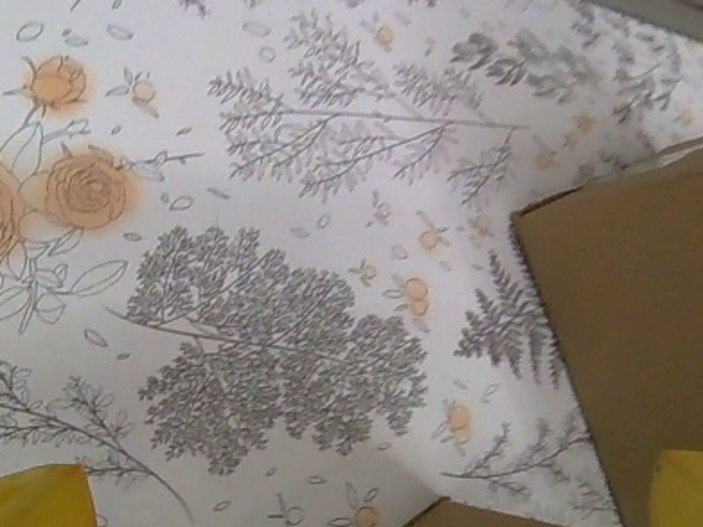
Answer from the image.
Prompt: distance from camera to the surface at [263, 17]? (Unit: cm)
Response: About 29.0 cm

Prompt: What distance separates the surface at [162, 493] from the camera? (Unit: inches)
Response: About 9.7 in

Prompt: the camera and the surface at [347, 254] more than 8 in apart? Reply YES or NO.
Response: YES

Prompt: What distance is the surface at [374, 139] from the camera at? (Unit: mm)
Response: About 311 mm

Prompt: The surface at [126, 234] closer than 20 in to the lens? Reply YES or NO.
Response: YES

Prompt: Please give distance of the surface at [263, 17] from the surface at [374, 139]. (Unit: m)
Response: About 0.071 m

